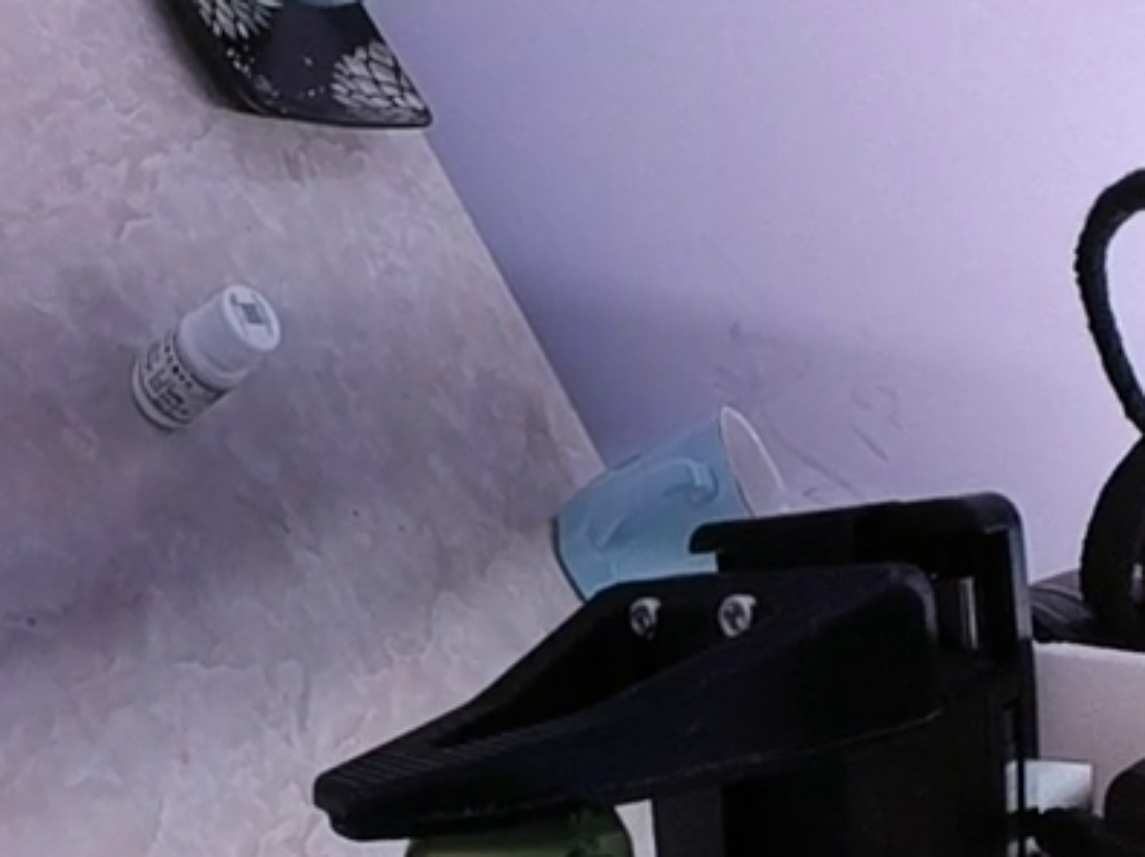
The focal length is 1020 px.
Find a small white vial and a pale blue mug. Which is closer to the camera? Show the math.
Small white vial: at (226, 336), depth ~ 31.6 cm
Pale blue mug: at (630, 523), depth ~ 51.1 cm
Depths: 31.6 < 51.1
Closer to the camera: small white vial
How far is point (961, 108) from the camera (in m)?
0.566
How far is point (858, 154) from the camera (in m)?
0.603
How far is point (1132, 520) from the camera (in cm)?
17.0
